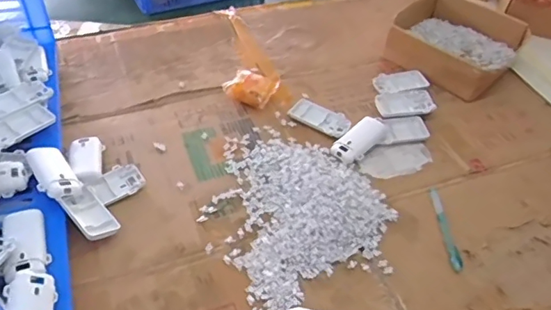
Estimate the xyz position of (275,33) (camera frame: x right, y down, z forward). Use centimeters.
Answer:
(0.1, -22.7, 93.1)

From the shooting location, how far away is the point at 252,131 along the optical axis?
758 millimetres

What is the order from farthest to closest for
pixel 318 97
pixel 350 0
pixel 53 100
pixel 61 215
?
pixel 350 0, pixel 318 97, pixel 53 100, pixel 61 215

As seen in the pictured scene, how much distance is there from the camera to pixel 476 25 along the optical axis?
923 millimetres

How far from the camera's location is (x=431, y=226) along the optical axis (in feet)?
2.161

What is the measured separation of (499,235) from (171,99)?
52.3 centimetres

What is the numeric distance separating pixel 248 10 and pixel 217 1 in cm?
123.6

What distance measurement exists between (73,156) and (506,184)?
609 mm

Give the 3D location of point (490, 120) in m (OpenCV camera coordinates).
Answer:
(0.340, -0.055, 0.789)

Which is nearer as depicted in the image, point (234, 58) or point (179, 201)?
point (179, 201)

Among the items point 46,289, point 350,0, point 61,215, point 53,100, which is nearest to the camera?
point 46,289

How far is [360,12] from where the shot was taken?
100.3cm

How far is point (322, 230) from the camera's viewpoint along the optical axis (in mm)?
622

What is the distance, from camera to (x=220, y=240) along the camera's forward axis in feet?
2.061

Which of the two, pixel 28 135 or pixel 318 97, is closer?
pixel 28 135

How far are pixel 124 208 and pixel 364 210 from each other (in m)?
0.310

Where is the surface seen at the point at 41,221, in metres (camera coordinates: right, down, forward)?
(-0.276, 0.078, 0.595)

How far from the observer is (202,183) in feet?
2.253

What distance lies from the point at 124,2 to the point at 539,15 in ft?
5.428

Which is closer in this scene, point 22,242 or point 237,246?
point 22,242

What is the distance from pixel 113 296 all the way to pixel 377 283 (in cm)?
30.8

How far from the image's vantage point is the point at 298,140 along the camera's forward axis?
74.4cm

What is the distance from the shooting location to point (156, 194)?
670mm
